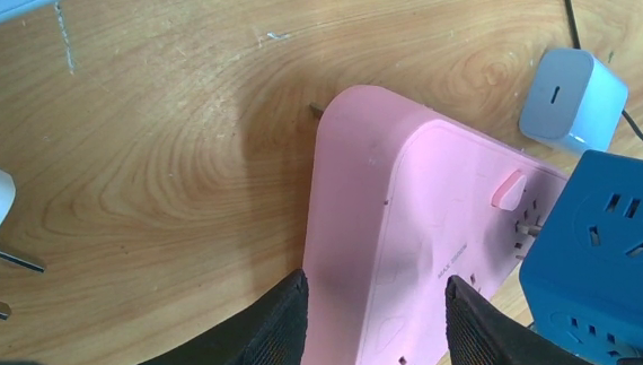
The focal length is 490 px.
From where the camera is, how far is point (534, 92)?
0.221m

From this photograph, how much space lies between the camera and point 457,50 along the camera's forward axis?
19.1 centimetres

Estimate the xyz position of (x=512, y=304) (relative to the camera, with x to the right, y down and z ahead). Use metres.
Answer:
(0.113, 0.072, 0.272)

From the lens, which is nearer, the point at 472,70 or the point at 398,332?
the point at 398,332

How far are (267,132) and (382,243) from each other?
0.171 ft

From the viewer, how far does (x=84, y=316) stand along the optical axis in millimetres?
142

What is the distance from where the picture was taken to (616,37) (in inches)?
9.99

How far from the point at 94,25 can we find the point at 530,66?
178 mm

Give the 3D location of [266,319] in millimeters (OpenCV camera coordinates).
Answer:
(-11, 29, 103)

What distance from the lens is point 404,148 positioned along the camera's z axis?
123mm

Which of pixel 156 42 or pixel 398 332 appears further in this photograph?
pixel 398 332

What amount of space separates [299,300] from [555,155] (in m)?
0.186

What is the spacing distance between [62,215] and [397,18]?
12.0 centimetres

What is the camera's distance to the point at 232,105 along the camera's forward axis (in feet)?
0.487

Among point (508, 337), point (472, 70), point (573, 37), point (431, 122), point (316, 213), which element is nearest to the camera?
point (508, 337)

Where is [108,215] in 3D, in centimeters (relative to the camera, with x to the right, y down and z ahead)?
(-5.7, 0.9, 13.8)

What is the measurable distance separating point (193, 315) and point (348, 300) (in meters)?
0.052

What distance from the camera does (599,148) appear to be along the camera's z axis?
0.219 meters

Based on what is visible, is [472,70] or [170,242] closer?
[170,242]

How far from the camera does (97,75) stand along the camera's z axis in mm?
128

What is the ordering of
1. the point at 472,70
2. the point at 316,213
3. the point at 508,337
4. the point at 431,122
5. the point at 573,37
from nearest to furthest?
1. the point at 508,337
2. the point at 431,122
3. the point at 316,213
4. the point at 472,70
5. the point at 573,37

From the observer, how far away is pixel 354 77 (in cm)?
16.9
